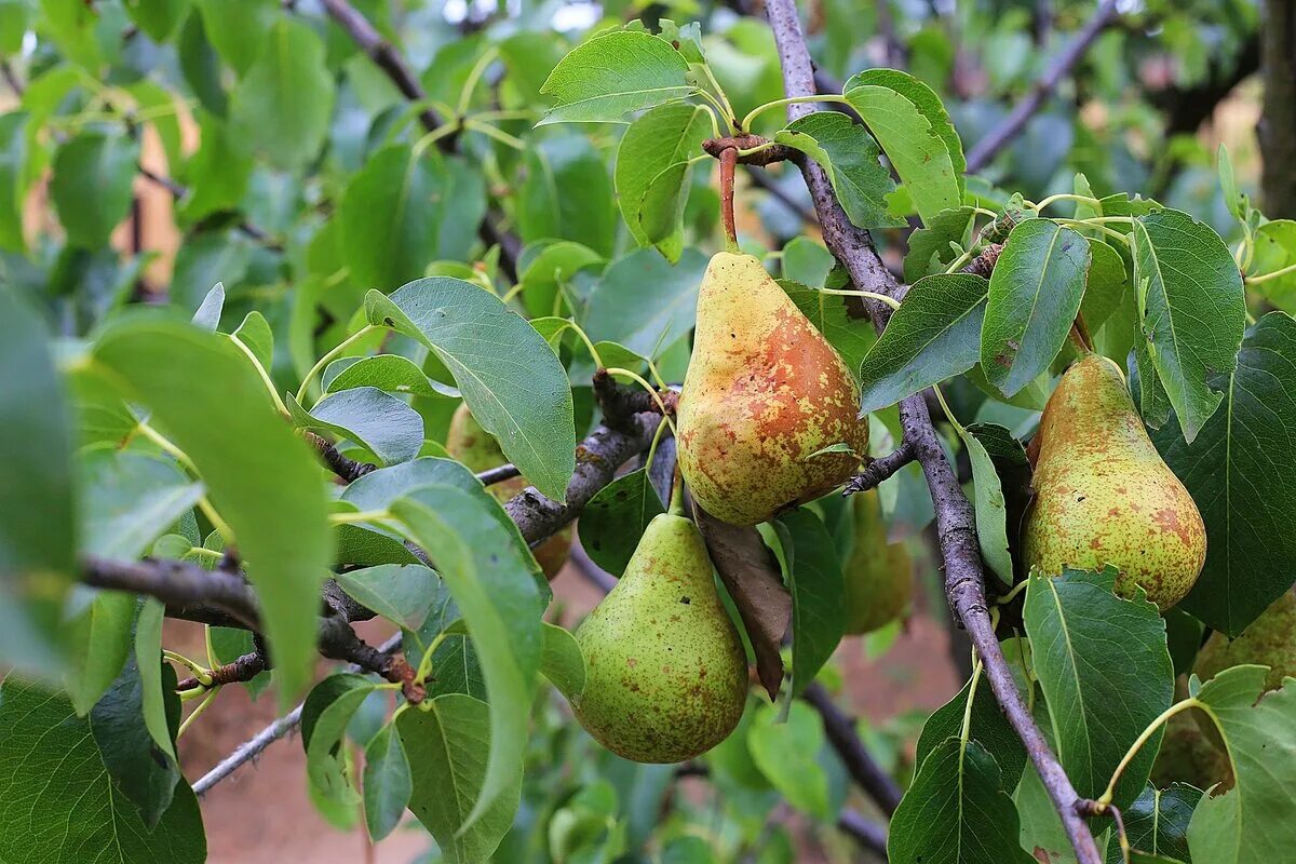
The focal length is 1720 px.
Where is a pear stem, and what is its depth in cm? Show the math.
Location: (728, 197)
Edge pixels: (727, 148), (730, 252)
Size in pixels = √((730 - 727)² + (252 - 148)²) = 104 px
Actual size ≈ 3.7 cm
Depth = focal length · actual size / size in pixels = 1720 · 3.7 / 104 = 61.2 cm
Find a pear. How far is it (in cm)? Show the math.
Location: (763, 401)
Edge pixels: (741, 255), (778, 512)
Size in pixels = √((778 - 741)² + (512 - 255)²) = 260 px
Actual size ≈ 8.6 cm
Depth = focal length · actual size / size in pixels = 1720 · 8.6 / 260 = 56.9 cm
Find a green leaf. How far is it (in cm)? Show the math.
Location: (239, 470)
Edge pixels: (161, 323), (313, 662)
Size in pixels = √((313 - 161)² + (662 - 323)²) = 372 px
Actual size ≈ 8.8 cm
Depth = focal length · actual size / size in pixels = 1720 · 8.8 / 372 = 40.7 cm
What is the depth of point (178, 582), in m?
0.43
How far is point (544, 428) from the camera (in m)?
0.58
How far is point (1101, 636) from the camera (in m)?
0.53
